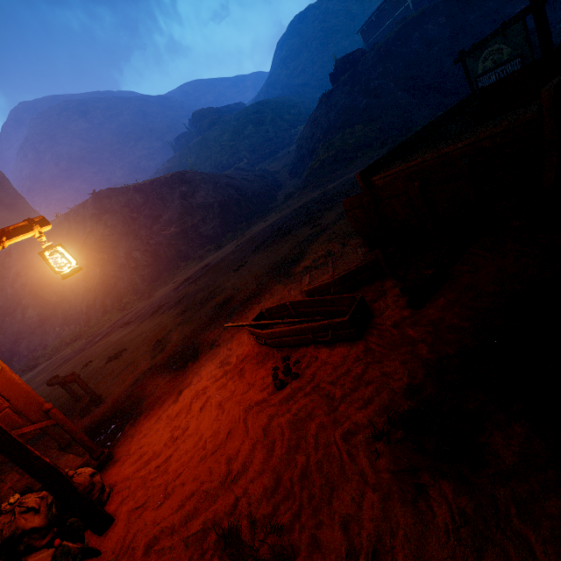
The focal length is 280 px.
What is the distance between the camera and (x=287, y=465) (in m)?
2.38

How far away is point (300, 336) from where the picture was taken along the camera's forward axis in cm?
375

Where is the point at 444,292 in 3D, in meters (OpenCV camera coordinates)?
(1.89, 0.14, 3.23)

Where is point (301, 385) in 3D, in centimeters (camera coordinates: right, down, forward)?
(24, 119, 318)

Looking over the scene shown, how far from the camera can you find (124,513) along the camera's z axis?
2.93m

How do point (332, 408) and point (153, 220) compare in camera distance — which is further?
point (153, 220)

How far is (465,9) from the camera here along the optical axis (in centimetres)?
2303

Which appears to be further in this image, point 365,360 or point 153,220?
point 153,220

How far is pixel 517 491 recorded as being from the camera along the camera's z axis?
149 cm

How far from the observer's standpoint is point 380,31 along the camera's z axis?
39.9 metres

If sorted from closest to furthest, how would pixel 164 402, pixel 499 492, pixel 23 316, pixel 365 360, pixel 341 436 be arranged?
pixel 499 492 < pixel 341 436 < pixel 365 360 < pixel 164 402 < pixel 23 316

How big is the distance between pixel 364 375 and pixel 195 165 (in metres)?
67.8

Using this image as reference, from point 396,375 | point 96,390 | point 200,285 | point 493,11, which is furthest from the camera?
point 493,11

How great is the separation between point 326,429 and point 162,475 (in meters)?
2.05

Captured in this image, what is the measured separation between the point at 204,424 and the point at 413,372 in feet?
8.35

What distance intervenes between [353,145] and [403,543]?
25.3 m

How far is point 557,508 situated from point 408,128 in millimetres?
24531

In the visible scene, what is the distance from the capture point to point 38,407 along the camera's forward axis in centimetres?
373

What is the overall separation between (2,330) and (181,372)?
38.5 metres

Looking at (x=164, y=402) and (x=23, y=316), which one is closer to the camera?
(x=164, y=402)

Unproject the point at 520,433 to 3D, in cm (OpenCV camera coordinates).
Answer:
(145, 93, 170)

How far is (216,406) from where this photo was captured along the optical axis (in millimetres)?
3742

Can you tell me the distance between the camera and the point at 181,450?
3328 mm
